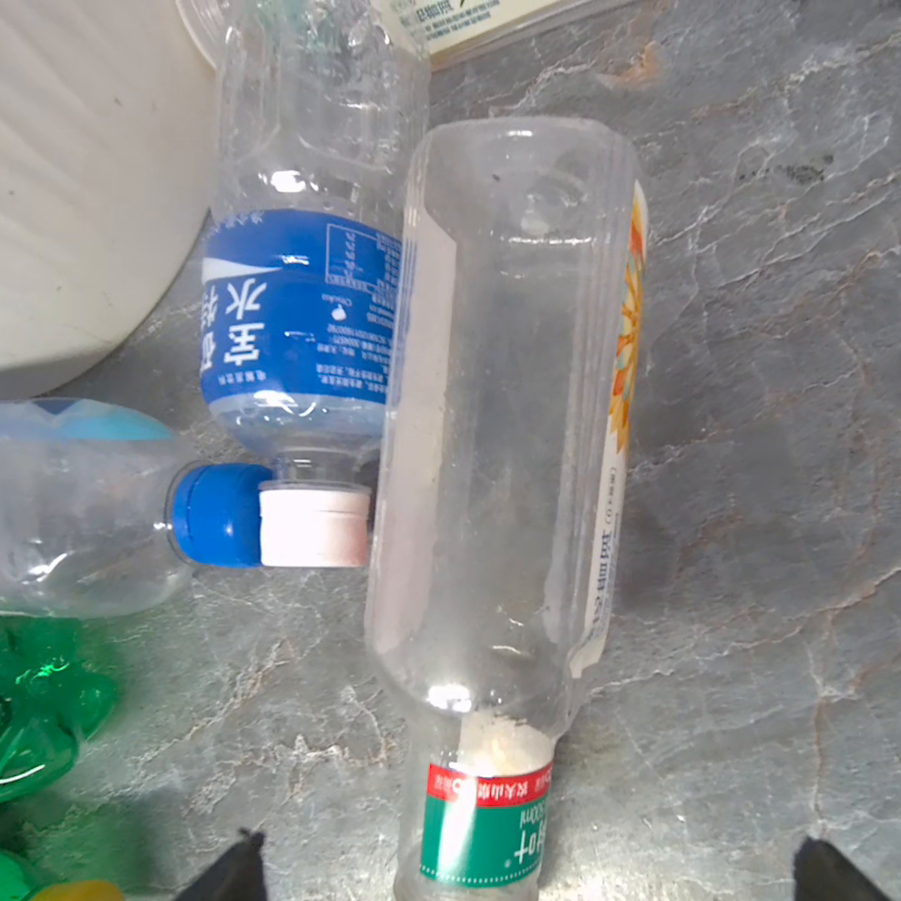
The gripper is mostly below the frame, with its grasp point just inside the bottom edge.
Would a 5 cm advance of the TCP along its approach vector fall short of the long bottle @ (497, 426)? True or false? True
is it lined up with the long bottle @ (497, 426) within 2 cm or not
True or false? False
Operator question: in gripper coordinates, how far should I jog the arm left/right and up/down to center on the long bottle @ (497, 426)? Left by 0.5 cm; up by 4.2 cm
